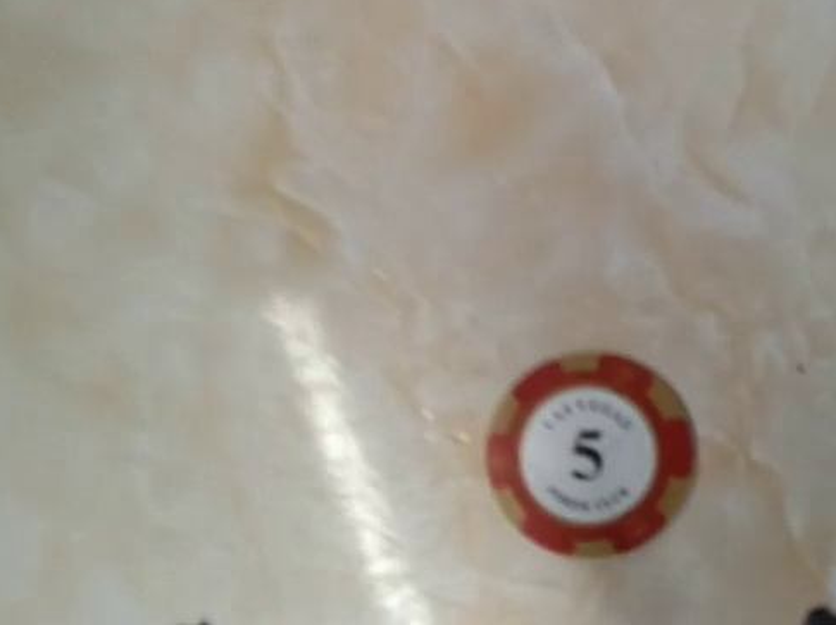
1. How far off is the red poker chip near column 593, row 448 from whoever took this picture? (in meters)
approximately 0.168 m
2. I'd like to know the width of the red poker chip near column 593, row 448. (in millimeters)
approximately 41 mm
